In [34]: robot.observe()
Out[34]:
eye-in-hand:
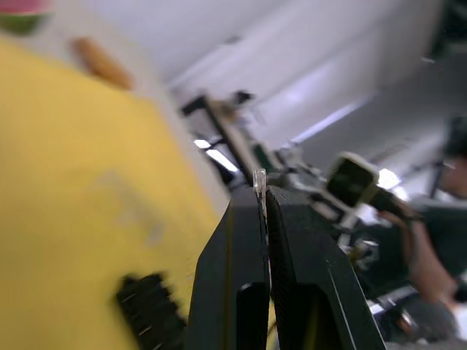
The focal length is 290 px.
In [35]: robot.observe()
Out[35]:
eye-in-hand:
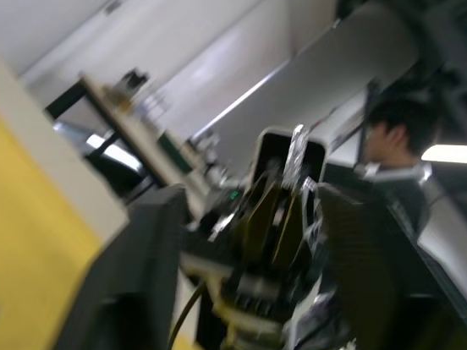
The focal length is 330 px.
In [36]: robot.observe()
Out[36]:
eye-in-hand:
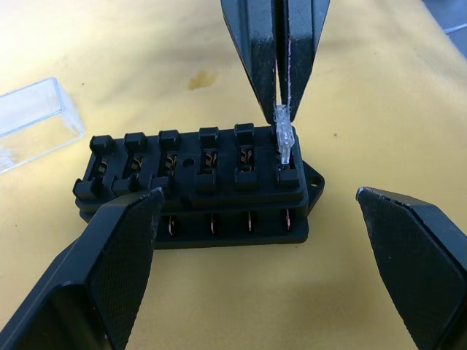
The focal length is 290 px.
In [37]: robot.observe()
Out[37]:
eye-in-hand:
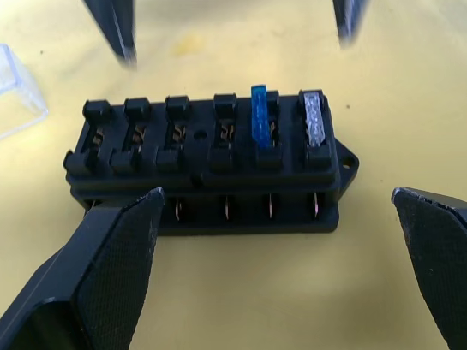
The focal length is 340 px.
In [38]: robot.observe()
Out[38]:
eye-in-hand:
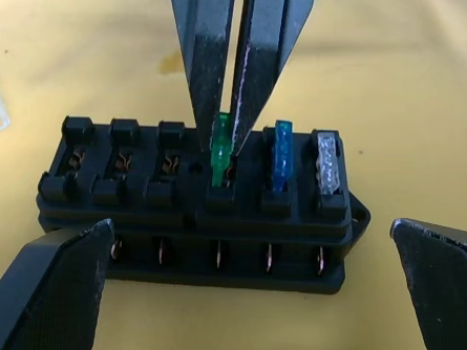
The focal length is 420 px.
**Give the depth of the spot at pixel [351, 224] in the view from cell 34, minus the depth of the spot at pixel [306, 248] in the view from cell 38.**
18.5 centimetres.

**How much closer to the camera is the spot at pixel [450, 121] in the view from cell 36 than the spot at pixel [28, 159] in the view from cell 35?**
32.7 centimetres.

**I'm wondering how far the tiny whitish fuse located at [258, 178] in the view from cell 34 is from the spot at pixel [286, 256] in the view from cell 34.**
4.1 centimetres.

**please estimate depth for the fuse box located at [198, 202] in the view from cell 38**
10.9 centimetres.

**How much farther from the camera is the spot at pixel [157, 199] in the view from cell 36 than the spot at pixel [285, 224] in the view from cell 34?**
2.7 centimetres.

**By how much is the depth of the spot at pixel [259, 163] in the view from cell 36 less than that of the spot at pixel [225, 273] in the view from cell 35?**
4.9 centimetres.

